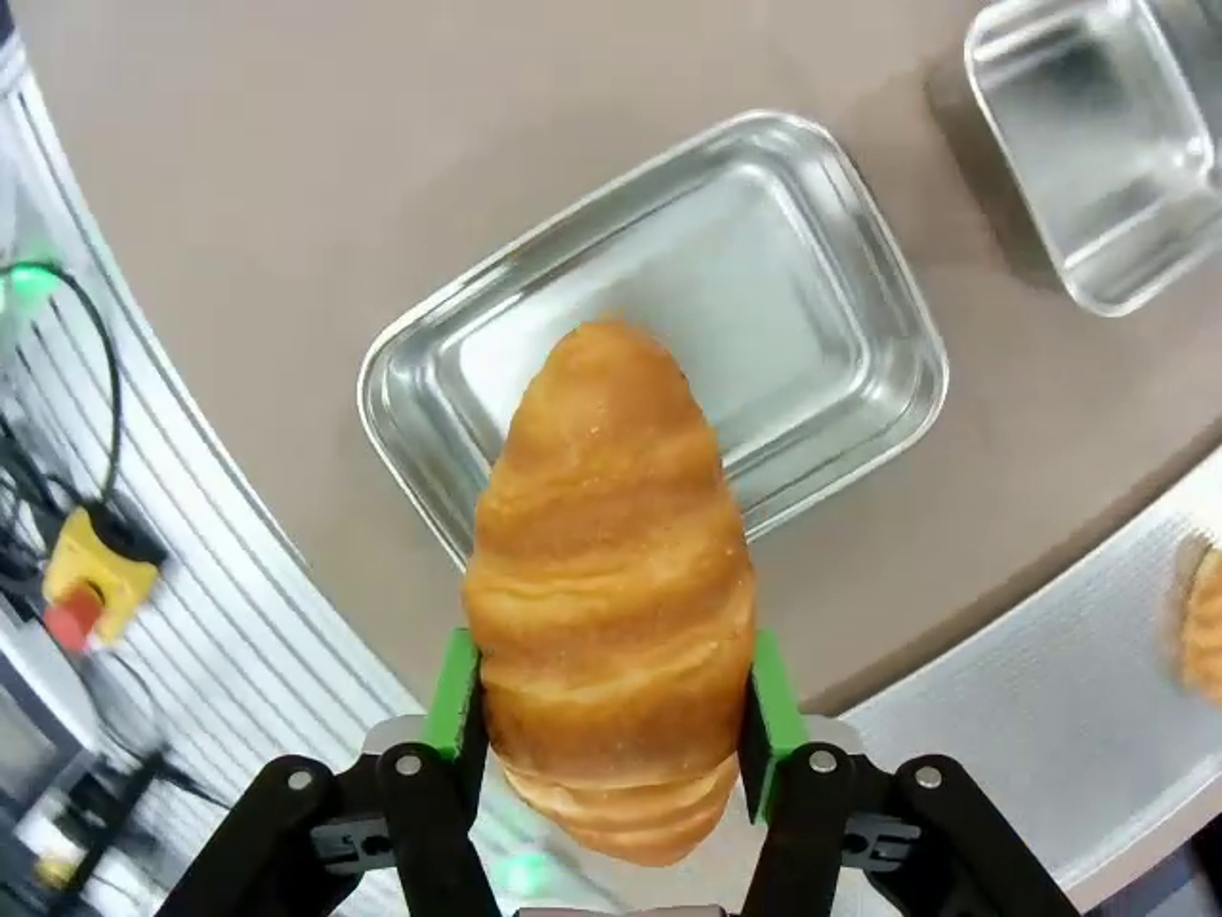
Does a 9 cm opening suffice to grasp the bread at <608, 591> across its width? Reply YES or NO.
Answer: YES
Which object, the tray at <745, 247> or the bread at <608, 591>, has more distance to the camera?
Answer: the tray
